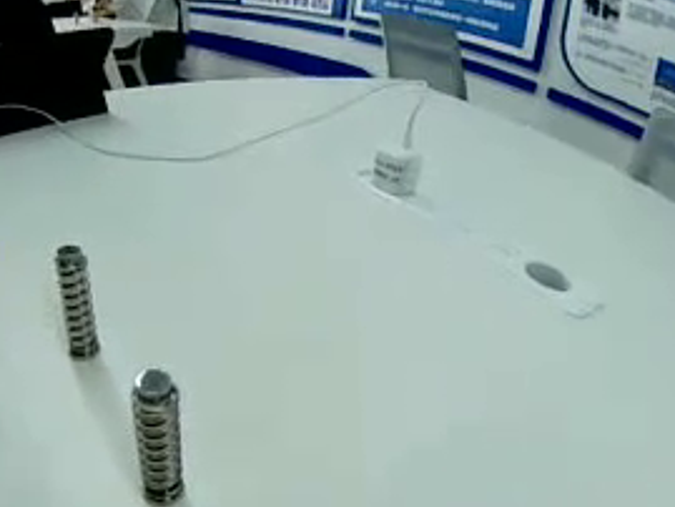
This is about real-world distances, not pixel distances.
- the spot at pixel <154, 91> ↔ the spot at pixel <134, 490> distance: 73.3 centimeters
- the spot at pixel <653, 412> ↔ the spot at pixel <287, 277> distance: 24.7 centimeters
- the spot at pixel <553, 217> ↔ the spot at pixel <219, 116> distance: 42.1 centimeters
- viewer distance to the spot at pixel <287, 277>: 33.1 centimeters
- the spot at pixel <201, 249> to the spot at pixel <134, 490> depth separation: 17.1 centimeters
- the spot at pixel <553, 217> depth: 53.2 centimeters
